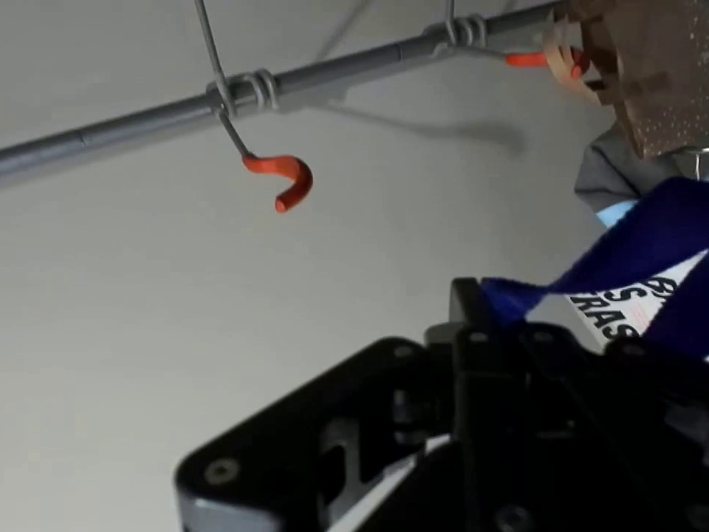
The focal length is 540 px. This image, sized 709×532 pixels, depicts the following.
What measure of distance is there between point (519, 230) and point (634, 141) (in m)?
0.460

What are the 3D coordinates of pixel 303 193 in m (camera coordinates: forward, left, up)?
(0.507, 0.047, 0.067)

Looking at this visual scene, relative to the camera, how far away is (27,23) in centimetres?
77.6

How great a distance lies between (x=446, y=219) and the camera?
1041 millimetres

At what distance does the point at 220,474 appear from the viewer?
8.7 cm

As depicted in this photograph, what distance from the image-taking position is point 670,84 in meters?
0.659

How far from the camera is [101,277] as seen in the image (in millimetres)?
822

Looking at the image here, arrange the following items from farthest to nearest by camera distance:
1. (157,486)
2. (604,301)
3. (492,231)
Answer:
(492,231)
(157,486)
(604,301)

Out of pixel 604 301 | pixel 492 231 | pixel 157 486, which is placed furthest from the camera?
pixel 492 231

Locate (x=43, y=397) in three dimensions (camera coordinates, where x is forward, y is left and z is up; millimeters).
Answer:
(801, 442, -188)

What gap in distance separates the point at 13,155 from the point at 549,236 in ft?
3.115

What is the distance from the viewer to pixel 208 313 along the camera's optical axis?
88.2 cm

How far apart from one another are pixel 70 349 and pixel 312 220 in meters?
0.413

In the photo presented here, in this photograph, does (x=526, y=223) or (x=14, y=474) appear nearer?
(x=14, y=474)

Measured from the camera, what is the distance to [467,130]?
3.430ft

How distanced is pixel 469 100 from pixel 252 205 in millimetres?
472

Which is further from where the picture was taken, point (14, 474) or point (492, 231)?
point (492, 231)

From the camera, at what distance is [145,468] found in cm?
85.5

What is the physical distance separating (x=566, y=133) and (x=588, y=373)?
3.790 feet

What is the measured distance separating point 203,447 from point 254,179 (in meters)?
0.835

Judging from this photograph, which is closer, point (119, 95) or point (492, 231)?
point (119, 95)

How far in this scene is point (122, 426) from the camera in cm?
84.0

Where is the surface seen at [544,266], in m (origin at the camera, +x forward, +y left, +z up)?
(1.139, -0.408, -0.001)
